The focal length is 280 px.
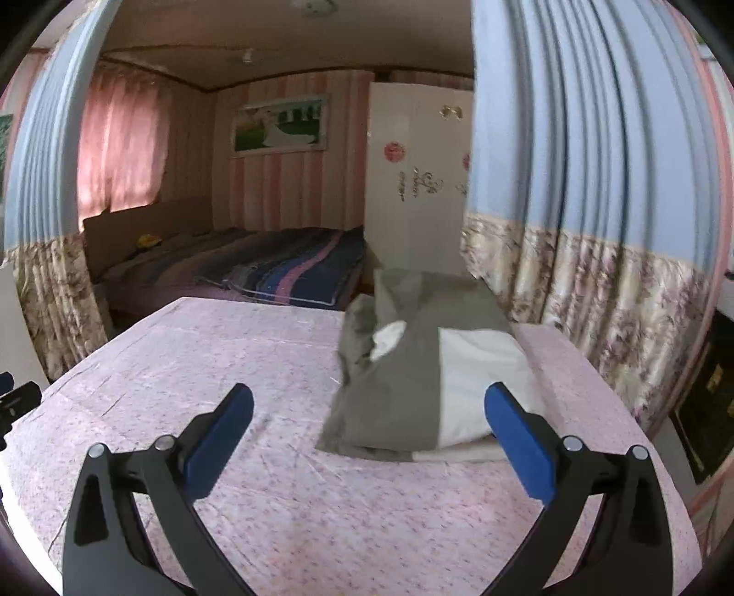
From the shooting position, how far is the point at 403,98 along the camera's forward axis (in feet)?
7.216

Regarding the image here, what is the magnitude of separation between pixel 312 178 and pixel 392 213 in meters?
1.196

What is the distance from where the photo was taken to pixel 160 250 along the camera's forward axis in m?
2.045

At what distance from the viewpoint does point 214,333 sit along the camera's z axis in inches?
20.34

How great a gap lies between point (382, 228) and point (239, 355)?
7.820 ft

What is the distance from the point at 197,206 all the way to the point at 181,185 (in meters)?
0.368

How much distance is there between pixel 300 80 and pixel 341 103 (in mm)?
673

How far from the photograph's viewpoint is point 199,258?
6.094 ft

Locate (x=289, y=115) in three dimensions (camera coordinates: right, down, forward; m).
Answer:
(-0.963, -2.252, 2.799)

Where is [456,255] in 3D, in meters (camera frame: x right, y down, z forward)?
(0.867, -0.451, 2.682)

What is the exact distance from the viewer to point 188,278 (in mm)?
1540

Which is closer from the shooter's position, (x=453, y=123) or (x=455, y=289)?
(x=455, y=289)

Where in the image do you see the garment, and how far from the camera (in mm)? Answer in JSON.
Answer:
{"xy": [413, 367], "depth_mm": 312}

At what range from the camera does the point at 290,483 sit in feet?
0.774

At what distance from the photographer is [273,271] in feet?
5.229

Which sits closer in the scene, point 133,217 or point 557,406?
point 557,406

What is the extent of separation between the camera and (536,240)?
0.544 meters
